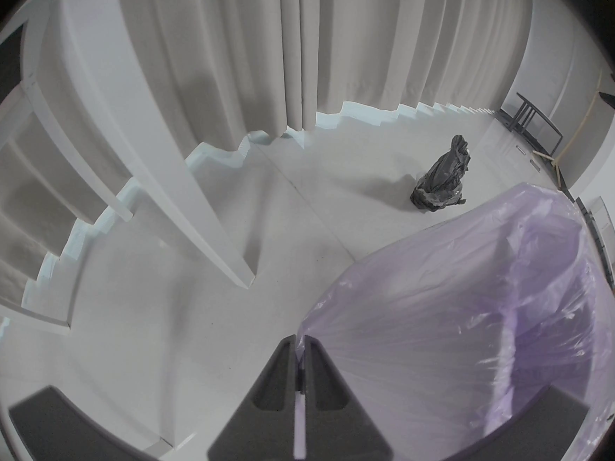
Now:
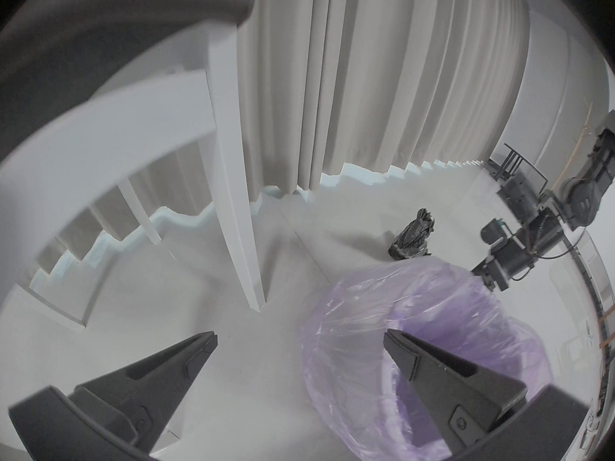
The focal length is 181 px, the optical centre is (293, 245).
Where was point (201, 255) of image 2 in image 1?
[176, 225]
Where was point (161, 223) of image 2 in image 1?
[133, 195]
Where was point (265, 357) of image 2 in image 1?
[260, 348]
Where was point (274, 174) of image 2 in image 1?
[257, 116]
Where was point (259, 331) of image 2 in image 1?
[250, 314]
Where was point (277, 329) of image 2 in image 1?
[273, 309]
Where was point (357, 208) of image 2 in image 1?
[365, 149]
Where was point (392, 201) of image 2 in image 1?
[406, 141]
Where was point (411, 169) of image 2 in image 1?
[422, 110]
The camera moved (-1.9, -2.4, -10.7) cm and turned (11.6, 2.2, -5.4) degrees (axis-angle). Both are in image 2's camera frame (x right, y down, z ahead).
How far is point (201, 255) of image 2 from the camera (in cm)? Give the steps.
Same point in image 1: (176, 225)
Lens distortion: too large to triangulate
Estimated depth ≈ 45.2 cm
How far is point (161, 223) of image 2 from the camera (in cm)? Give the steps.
Same point in image 1: (133, 195)
Lens distortion: too large to triangulate
Estimated depth ≈ 51.2 cm
